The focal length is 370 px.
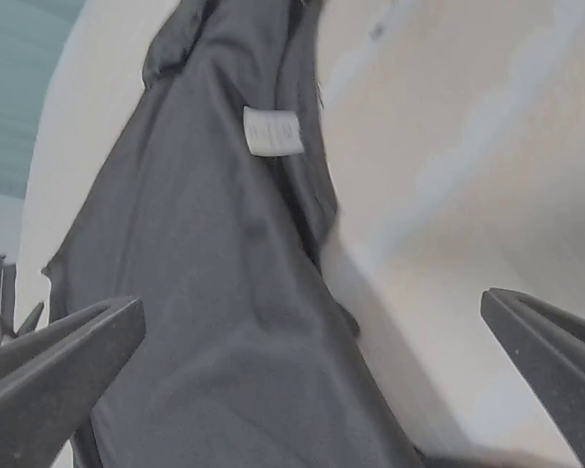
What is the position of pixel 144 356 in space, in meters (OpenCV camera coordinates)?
(-0.114, 0.100, 0.290)

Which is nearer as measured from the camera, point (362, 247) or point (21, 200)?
point (362, 247)

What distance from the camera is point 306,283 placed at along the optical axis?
16.2cm

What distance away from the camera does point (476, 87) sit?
0.124 metres

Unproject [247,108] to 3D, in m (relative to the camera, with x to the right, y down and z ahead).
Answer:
(-0.028, -0.075, 0.215)

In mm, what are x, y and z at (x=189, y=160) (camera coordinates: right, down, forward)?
(-76, -51, 264)

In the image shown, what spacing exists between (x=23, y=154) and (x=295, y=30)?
2.437m

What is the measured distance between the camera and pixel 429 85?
13.8 cm

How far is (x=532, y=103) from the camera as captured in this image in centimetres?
10.9

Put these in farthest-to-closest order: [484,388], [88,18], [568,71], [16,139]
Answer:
[16,139], [88,18], [484,388], [568,71]

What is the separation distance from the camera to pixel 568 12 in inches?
3.73

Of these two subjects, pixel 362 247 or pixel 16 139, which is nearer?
pixel 362 247

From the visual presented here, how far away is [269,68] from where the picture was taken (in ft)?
0.669

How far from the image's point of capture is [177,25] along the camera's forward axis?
280 millimetres

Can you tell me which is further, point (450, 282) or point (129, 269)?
point (129, 269)

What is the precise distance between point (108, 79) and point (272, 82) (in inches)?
16.91

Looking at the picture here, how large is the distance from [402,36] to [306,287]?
0.120m

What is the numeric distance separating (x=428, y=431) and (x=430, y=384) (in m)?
0.018

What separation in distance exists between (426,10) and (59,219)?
666mm

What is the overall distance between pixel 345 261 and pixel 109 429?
0.318 metres

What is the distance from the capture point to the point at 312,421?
0.157 metres

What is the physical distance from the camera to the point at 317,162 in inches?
7.09

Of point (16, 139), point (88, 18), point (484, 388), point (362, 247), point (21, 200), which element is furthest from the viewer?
point (21, 200)
